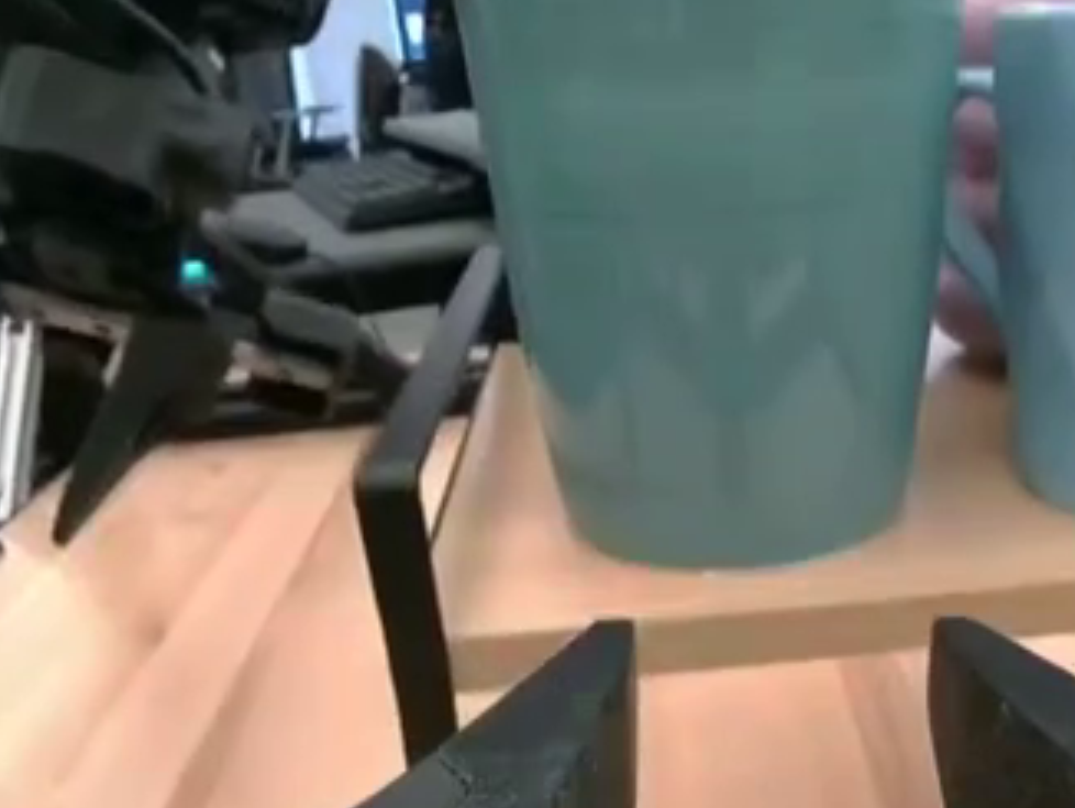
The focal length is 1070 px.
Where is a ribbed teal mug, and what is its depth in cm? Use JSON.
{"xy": [707, 21], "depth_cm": 16.5}
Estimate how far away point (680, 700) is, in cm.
41.5
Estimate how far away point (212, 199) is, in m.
0.352
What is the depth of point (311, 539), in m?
0.569
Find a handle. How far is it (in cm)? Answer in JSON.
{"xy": [971, 252], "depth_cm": 26.1}
